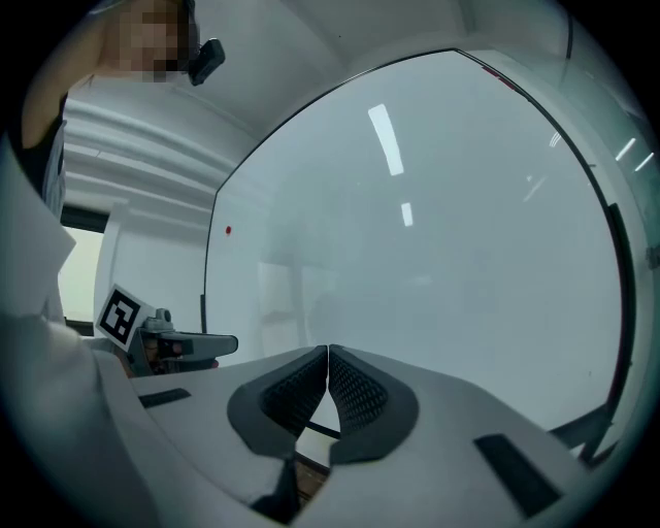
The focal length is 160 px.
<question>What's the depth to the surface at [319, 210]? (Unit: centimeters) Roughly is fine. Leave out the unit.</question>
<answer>28</answer>
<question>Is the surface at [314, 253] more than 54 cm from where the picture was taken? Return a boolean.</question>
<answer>False</answer>
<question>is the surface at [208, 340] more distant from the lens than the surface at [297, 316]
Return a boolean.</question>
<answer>False</answer>
